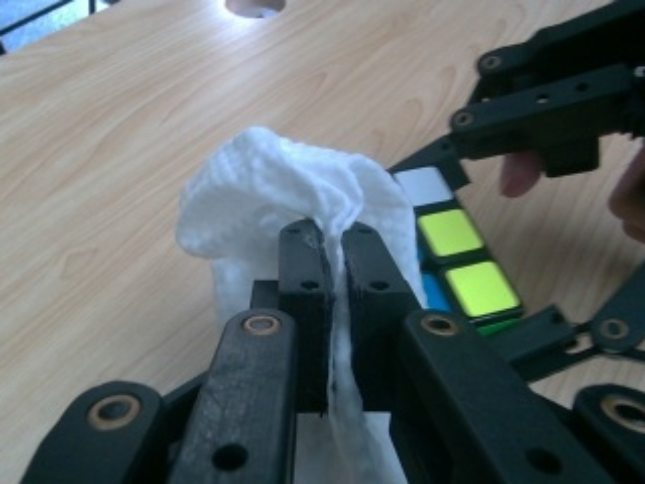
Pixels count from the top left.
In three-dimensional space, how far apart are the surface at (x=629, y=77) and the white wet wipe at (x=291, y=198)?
10.6 centimetres
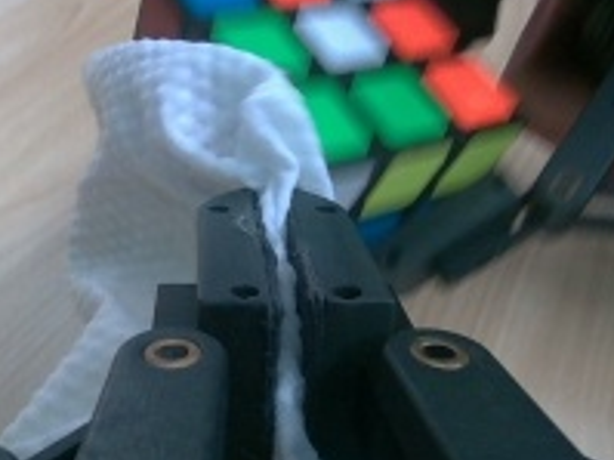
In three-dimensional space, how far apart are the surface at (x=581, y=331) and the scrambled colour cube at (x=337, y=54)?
19.0 centimetres
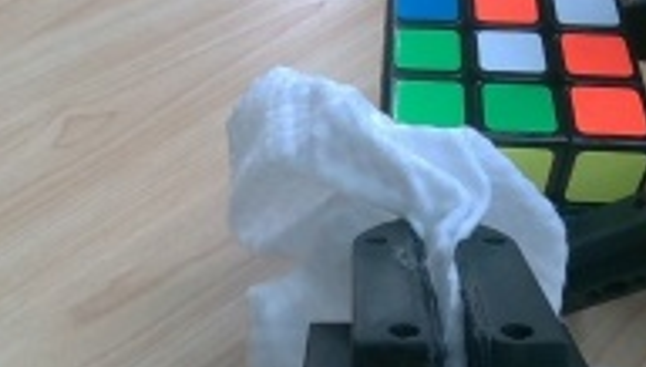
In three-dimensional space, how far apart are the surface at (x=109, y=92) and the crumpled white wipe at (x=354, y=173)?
15.3 centimetres
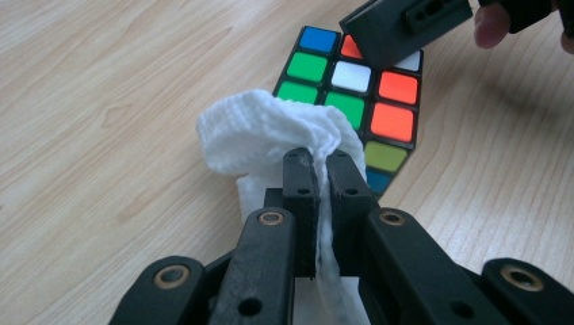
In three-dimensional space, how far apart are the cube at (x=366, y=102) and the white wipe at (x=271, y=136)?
6.6 centimetres
